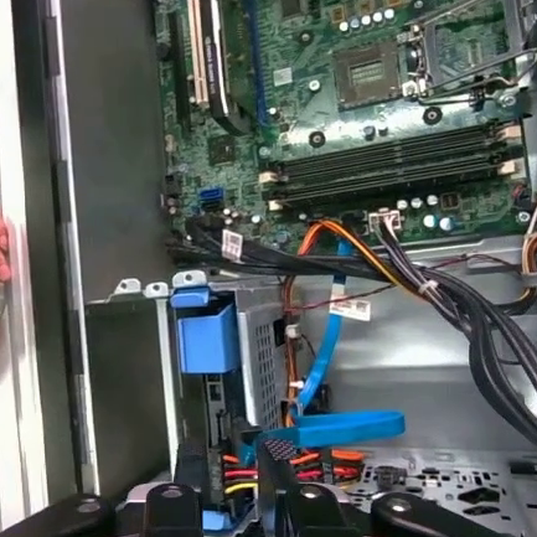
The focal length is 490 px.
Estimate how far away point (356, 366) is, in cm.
35.2
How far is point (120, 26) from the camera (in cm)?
33.6
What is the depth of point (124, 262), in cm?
30.4
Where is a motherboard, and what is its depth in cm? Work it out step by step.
Location: (350, 94)
Endpoints: (163, 110), (526, 100)
Span in pixels = sqrt((526 - 163)**2 + (110 - 100)**2) = 363 px
Physical span ~ 25.3 cm
Depth = focal length * physical span / span in pixels = 490 * 25.3 / 363 = 34.2 cm
